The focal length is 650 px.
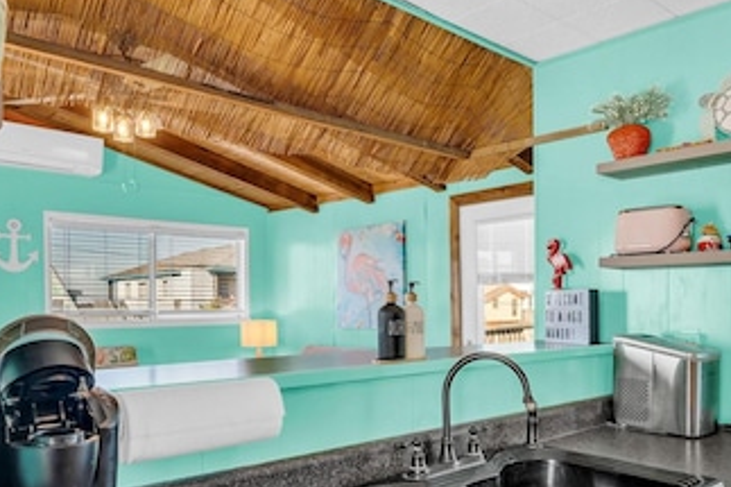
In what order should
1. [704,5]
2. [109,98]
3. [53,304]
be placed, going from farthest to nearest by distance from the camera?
[53,304]
[109,98]
[704,5]

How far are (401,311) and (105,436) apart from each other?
3.22 feet

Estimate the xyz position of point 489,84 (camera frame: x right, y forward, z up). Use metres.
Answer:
(0.57, 3.02, 0.71)

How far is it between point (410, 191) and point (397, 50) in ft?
9.03

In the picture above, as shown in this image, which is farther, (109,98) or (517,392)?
(109,98)

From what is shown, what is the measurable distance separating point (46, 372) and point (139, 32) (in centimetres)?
221

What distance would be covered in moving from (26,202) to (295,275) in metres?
2.49

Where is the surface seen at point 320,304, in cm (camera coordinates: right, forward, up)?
(-44, 642, -63)

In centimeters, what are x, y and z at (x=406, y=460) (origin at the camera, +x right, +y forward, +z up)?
(10, 151, -52)

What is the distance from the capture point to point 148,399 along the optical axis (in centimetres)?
108

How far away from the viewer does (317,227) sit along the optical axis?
6474 mm

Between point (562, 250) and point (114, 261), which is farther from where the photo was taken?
point (114, 261)

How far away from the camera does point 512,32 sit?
2.42 m

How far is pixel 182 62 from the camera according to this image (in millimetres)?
2864

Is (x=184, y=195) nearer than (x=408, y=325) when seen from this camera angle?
No

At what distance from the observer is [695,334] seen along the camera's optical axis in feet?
7.07

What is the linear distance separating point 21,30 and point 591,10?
2.10 metres

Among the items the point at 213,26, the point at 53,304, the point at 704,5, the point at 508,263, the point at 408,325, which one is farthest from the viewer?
the point at 53,304

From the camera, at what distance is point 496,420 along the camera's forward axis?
67.8 inches

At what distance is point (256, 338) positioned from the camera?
617cm

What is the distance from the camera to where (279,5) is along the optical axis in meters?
2.41

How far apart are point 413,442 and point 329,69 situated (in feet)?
6.09

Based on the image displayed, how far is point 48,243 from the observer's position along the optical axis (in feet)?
18.6
